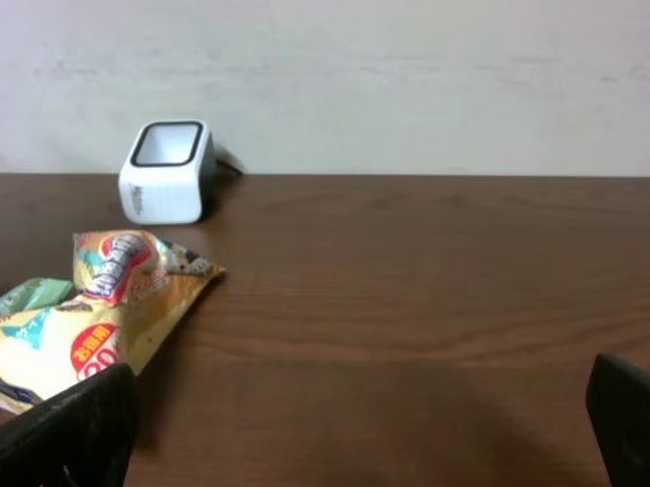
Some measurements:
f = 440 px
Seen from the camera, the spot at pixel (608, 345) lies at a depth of 0.314 m.
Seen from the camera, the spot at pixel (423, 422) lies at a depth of 0.272 m.
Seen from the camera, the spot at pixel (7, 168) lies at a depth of 0.673 m.
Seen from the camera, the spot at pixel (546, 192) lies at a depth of 0.537 m.
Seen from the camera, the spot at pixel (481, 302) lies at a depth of 0.365 m.
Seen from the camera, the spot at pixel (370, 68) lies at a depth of 0.544 m.
